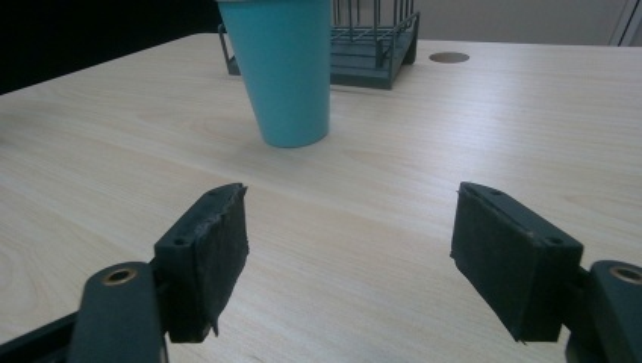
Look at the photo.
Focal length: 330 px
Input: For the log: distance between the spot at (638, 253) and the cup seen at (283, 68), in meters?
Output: 0.226
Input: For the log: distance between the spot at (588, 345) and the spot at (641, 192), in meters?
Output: 0.198
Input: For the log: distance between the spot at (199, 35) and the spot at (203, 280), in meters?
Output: 0.732
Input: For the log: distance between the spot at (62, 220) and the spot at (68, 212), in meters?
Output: 0.008
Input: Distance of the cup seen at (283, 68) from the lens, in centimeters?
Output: 22.9
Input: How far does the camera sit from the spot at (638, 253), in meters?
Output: 0.163
